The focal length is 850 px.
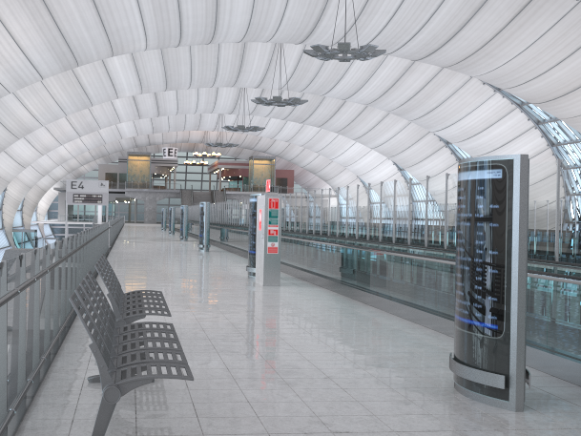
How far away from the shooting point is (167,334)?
649 cm

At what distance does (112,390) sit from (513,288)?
10.2ft

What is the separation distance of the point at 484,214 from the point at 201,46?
5575 centimetres

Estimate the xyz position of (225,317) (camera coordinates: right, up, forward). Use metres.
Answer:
(-0.89, -1.36, 11.55)

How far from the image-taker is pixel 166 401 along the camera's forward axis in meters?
6.25

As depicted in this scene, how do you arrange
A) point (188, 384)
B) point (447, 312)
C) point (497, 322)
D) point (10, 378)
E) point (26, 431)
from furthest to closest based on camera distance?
point (447, 312)
point (188, 384)
point (497, 322)
point (10, 378)
point (26, 431)

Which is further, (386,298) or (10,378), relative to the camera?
(386,298)

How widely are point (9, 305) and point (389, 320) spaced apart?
6.94 m

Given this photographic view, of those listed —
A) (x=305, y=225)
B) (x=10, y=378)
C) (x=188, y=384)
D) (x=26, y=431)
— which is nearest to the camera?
(x=26, y=431)

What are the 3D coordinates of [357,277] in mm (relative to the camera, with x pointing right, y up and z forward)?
(1153, -1025, 14739)

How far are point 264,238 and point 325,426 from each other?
1128 cm

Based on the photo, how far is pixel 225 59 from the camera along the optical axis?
2452 inches

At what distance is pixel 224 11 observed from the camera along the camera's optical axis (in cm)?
4485

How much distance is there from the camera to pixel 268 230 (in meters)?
16.9

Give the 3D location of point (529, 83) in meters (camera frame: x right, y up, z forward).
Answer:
(14.31, 8.06, 51.15)

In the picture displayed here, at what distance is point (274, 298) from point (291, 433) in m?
8.96

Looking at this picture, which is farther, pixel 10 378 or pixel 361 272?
pixel 361 272

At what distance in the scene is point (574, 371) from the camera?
7.40 meters

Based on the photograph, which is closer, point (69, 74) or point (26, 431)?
point (26, 431)

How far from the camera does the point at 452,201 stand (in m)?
14.6

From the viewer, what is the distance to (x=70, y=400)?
6.18m

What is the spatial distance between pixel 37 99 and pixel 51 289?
180 feet

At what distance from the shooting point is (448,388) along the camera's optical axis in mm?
7033
